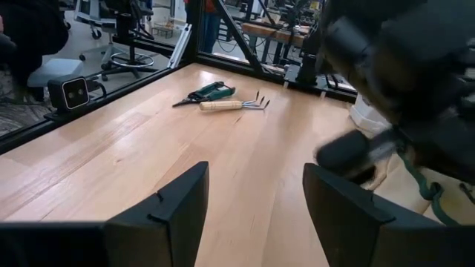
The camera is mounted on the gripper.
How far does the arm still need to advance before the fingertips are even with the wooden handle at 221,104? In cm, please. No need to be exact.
38 cm
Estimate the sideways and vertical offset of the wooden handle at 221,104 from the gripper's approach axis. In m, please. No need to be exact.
Left by 0.04 m and down by 0.06 m
